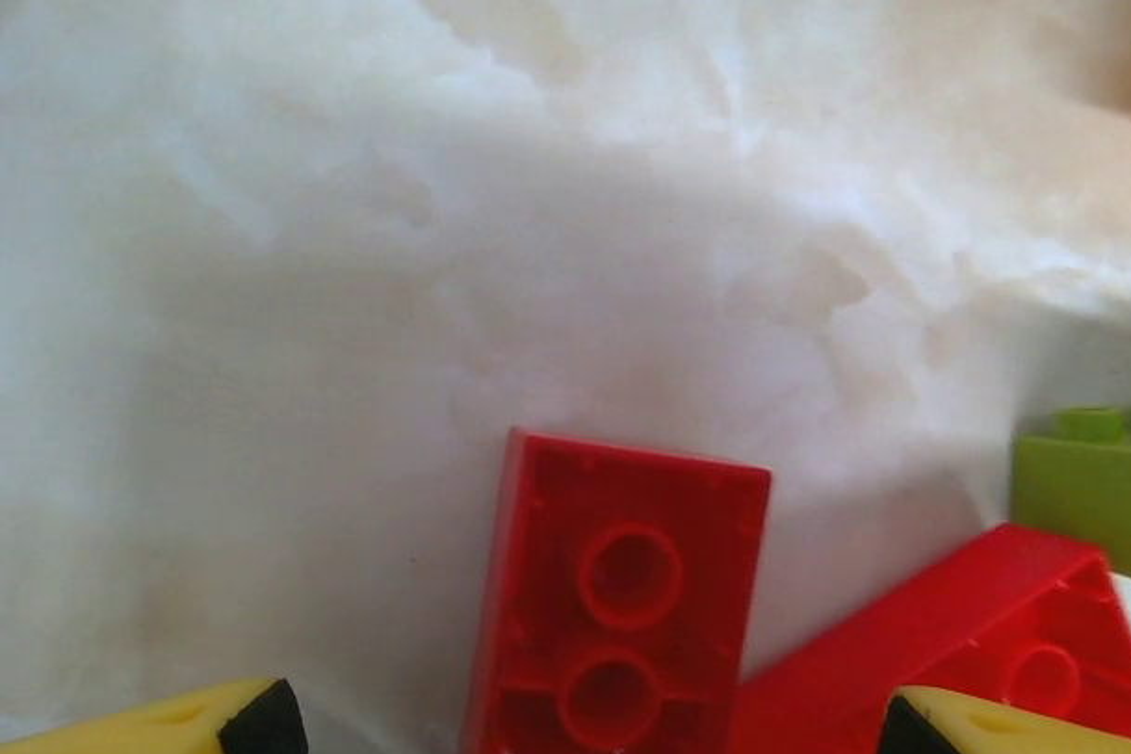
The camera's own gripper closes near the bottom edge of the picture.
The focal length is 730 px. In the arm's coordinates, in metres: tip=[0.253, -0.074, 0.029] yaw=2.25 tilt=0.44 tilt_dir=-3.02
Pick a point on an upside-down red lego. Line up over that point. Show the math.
Upside-down red lego: pixel (623, 632)
Going straight down, the gripper lands at: (588, 718)
Error right in the image ≈ 0.005 m
Error up in the image ≈ 0.010 m
Image right, in the arm's axes = (cos(yaw), sin(yaw)) = (cos(2.25), sin(2.25)) = (-0.628, 0.778)
Image up, in the arm's axes = (-sin(yaw), cos(yaw)) = (-0.778, -0.628)
Move = error right * image right + error up * image up = 0.005 * (-0.628, 0.778) + 0.010 * (-0.778, -0.628) = (-0.011, -0.002) m
New position = tip + move = (0.253, -0.074) + (-0.011, -0.002) = (0.242, -0.076) m
Length of the move = sqrt((-0.011)^2 + (-0.002)^2) = 0.011 m
Lined up before the move (within 0.02 m)? 0.011 < 0.02, so yes
